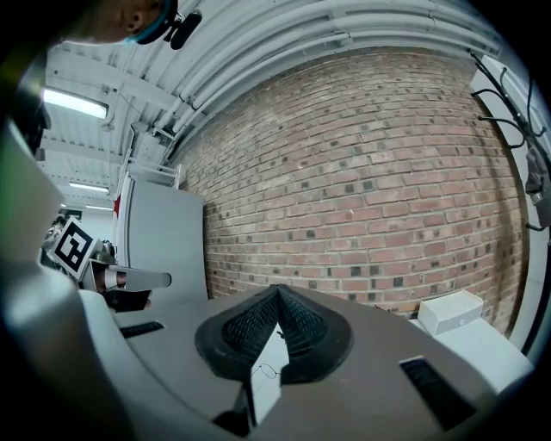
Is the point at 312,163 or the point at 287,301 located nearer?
the point at 287,301

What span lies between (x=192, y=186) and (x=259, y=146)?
0.861 m

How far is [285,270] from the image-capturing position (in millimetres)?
627

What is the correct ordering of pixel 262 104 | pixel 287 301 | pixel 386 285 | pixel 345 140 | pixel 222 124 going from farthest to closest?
pixel 222 124 → pixel 262 104 → pixel 345 140 → pixel 386 285 → pixel 287 301

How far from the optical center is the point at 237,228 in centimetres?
80.3

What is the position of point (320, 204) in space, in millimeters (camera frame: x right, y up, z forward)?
(194, 78, 569)

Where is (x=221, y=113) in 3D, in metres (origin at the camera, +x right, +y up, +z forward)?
(-0.597, 1.154, 1.079)

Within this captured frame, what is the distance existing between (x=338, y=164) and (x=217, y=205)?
0.842m

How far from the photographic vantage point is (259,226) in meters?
0.720

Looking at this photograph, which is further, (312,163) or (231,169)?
(231,169)

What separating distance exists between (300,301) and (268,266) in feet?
2.068

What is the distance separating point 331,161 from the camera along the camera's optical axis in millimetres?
555

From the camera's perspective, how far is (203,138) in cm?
118.2

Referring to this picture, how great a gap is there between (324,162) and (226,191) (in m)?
0.666

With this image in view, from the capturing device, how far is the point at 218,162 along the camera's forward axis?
3.196ft

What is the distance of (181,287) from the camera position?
0.663 m

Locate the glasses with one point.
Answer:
(268, 372)

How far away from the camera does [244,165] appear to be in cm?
82.0
